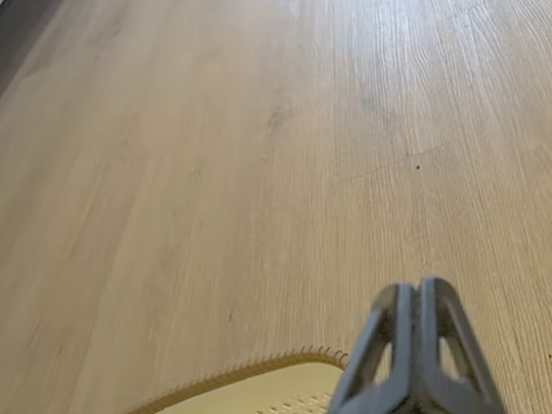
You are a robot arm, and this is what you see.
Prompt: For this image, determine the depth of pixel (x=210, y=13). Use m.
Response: Close to 1.567 m.

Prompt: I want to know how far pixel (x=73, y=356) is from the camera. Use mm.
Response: Depth: 934 mm.

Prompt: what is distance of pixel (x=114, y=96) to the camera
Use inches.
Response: Looks like 59.0 in.

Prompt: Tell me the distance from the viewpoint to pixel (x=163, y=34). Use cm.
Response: Roughly 161.3 cm.

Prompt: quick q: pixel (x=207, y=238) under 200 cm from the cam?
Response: yes

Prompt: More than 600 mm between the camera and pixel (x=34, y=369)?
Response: yes

